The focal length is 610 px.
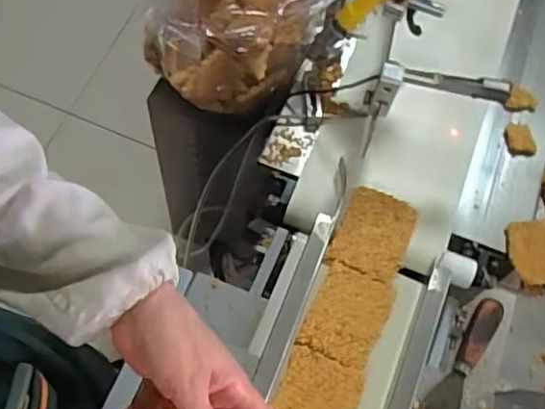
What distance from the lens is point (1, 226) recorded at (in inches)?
15.12

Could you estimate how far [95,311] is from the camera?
371mm

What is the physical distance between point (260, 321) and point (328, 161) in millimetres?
193

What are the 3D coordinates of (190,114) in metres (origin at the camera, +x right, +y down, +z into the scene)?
(-0.105, -0.115, 0.804)

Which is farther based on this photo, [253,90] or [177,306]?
[253,90]

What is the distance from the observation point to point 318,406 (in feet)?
1.71

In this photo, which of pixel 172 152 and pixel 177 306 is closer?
pixel 177 306

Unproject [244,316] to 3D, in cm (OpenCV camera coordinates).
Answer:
(-2.5, 10.5, 56.2)

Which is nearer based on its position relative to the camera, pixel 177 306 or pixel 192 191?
pixel 177 306

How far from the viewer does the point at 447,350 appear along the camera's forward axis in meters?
0.57

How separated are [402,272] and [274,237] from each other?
0.13 metres

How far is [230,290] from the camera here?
1.882 feet

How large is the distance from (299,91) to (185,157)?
0.850 feet

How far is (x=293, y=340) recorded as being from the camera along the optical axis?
536 mm

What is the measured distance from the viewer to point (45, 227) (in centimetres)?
38.4

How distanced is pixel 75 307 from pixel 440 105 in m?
0.46

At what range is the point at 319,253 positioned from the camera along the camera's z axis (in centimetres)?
58.3

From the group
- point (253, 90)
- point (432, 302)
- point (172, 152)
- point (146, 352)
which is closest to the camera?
point (146, 352)

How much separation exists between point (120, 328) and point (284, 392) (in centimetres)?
19.0

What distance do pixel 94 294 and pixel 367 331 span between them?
0.27 m

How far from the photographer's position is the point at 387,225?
1.967ft

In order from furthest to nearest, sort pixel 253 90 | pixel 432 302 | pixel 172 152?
pixel 172 152 > pixel 253 90 > pixel 432 302

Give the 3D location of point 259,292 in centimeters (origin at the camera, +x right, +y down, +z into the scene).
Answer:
(-1.2, 8.4, 57.7)
